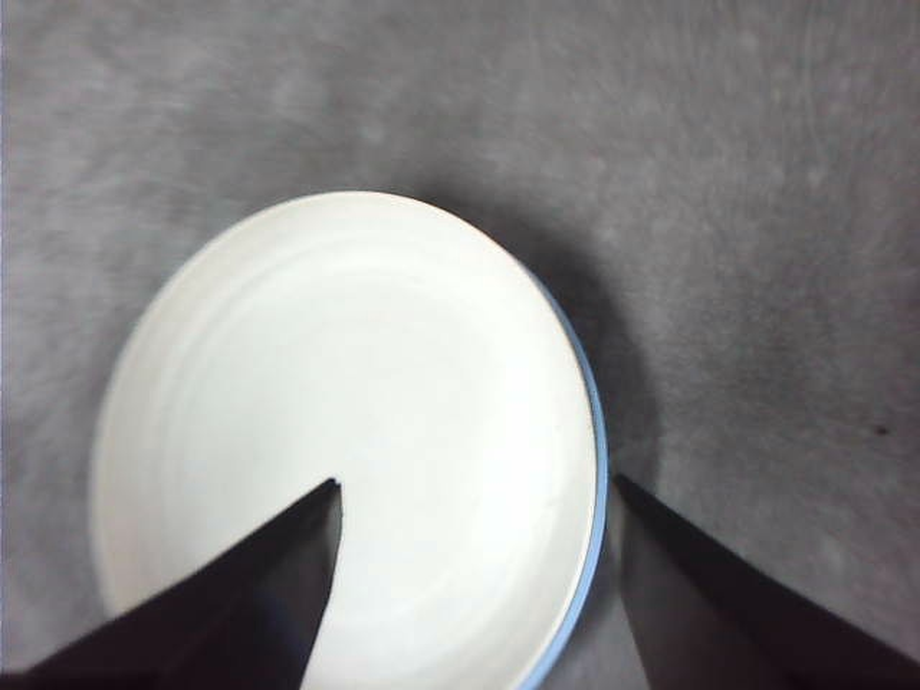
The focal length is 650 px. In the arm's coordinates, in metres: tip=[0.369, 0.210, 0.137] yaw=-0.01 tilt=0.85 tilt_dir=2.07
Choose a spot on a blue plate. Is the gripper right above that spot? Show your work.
Blue plate: pixel (592, 433)
Going straight down, the gripper lands at: (629, 532)
Offset right in the picture ≈ 0.000 m
Offset up in the picture ≈ 0.027 m
Picture right, in the arm's axes = (cos(yaw), sin(yaw)) = (cos(-0.01), sin(-0.01)) = (1.000, -0.010)
Picture up, in the arm's axes = (-sin(yaw), cos(yaw)) = (0.010, 1.000)
Move = offset right · picture right + offset up · picture up = 0.000 · (1.000, -0.010) + 0.027 · (0.010, 1.000) = (0.000, 0.027) m
Target = tip + move = (0.369, 0.210) + (0.000, 0.027) = (0.369, 0.237) m
Length of the move = √(0.000² + 0.027²) = 0.027 m
Lined up (within 0.02 m)? 0.027 ≥ 0.02, so no
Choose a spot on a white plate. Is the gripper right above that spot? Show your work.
White plate: pixel (361, 417)
Going straight down, the gripper lands at: (629, 532)
Offset right in the picture ≈ -0.099 m
Offset up in the picture ≈ 0.045 m
Picture right, in the arm's axes = (cos(yaw), sin(yaw)) = (cos(-0.01), sin(-0.01)) = (1.000, -0.010)
Picture up, in the arm's axes = (-sin(yaw), cos(yaw)) = (0.010, 1.000)
Move = offset right · picture right + offset up · picture up = -0.099 · (1.000, -0.010) + 0.045 · (0.010, 1.000) = (-0.099, 0.046) m
Target = tip + move = (0.369, 0.210) + (-0.099, 0.046) = (0.270, 0.256) m
Length of the move = √((-0.099)² + 0.046²) = 0.109 m
Lined up (within 0.02 m)? 0.109 ≥ 0.02, so no
